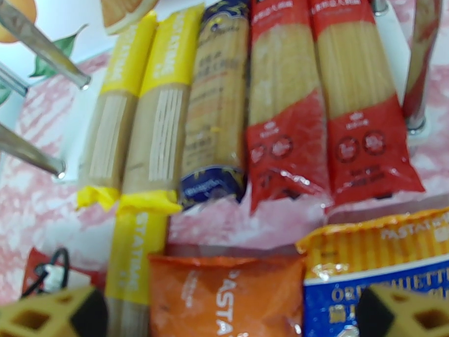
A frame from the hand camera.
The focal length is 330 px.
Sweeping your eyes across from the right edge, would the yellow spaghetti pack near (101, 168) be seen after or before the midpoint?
After.
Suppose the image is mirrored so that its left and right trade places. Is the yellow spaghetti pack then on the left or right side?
Right.
